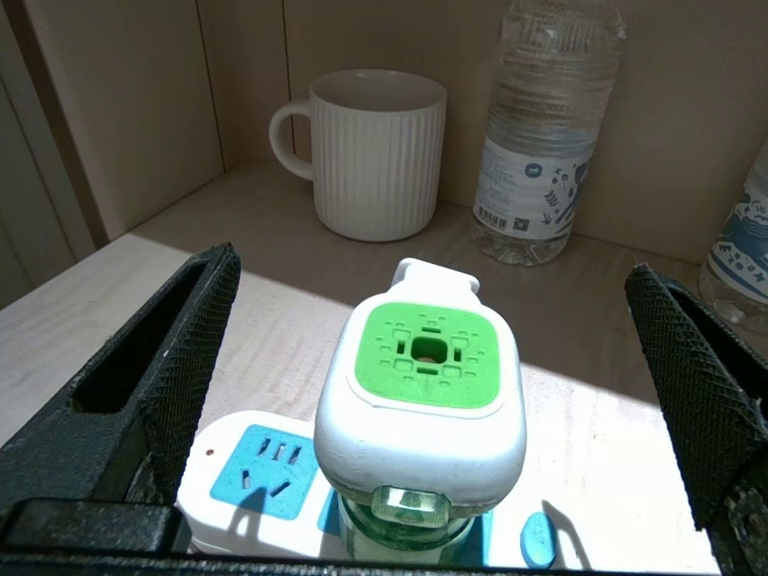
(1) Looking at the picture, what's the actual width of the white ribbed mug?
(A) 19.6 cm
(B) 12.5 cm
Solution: B
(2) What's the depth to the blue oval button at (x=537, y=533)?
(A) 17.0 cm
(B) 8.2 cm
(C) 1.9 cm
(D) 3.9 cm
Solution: A
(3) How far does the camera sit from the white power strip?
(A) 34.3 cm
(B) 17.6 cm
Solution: B
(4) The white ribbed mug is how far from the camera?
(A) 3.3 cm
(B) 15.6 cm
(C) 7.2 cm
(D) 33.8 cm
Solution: D
